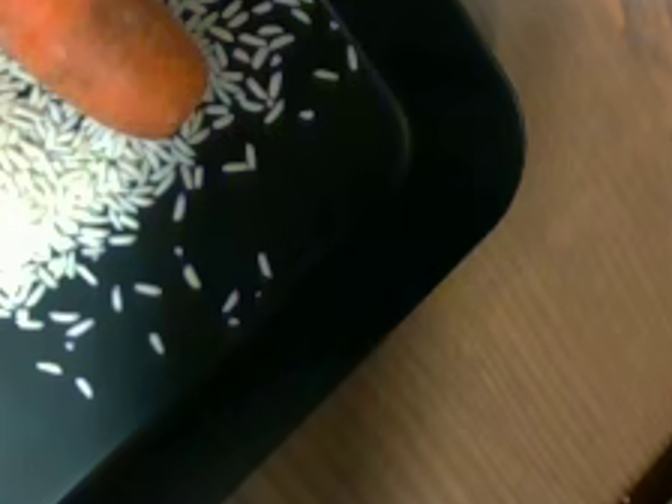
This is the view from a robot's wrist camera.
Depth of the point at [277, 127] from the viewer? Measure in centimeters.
24.9 cm.
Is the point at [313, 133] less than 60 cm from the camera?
Yes.
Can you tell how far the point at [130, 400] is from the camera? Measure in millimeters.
243 mm.
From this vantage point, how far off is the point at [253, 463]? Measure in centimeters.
21.6 cm.
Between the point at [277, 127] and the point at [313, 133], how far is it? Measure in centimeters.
1.0 cm.
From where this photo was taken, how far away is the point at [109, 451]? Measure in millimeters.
242 mm.
